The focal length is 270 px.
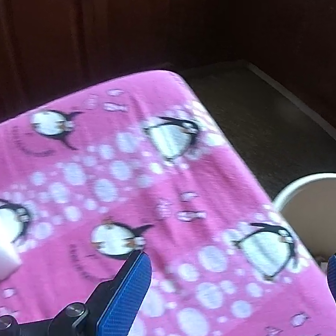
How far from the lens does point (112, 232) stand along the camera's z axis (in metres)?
0.232

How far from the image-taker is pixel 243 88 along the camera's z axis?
132.4 cm

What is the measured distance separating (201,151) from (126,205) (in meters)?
0.091

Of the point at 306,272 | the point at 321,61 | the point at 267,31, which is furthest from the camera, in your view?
the point at 267,31

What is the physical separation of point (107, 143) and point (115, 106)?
4.4cm

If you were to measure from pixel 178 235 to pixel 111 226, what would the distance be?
0.061m

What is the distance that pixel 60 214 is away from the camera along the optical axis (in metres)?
0.243

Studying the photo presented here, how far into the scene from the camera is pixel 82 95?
28.7 centimetres

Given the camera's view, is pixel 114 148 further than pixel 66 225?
Yes

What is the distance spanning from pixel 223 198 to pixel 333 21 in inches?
40.49

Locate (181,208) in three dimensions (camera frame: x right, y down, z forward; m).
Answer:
(0.012, 0.035, 0.240)

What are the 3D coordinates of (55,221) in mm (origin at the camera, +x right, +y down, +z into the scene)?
(-108, 47, 239)

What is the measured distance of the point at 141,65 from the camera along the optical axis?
119.9 centimetres

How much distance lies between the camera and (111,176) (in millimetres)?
261

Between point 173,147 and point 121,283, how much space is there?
0.643 feet

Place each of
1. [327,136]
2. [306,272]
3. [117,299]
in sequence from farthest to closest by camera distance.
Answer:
[327,136] → [306,272] → [117,299]

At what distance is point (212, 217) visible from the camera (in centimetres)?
23.2

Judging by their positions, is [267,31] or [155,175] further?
[267,31]

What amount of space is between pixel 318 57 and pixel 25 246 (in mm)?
1199

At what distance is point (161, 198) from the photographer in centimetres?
24.8

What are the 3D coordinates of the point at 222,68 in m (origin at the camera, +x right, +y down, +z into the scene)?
(0.274, -0.549, 1.413)

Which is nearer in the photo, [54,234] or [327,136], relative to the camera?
[54,234]

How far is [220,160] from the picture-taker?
10.42 inches
